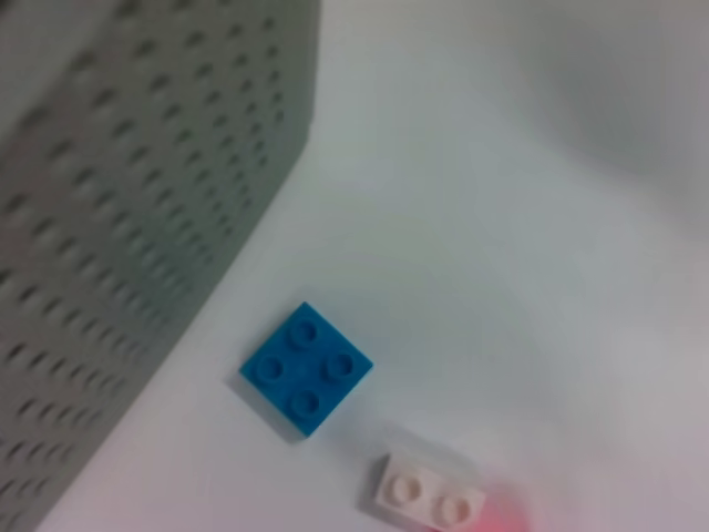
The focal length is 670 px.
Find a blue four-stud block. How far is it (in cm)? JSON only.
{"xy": [305, 366], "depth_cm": 21.6}
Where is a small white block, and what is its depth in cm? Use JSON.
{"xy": [430, 498], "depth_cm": 20.8}
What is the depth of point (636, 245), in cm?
24.0
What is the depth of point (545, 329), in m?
0.231
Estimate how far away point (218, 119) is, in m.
0.141
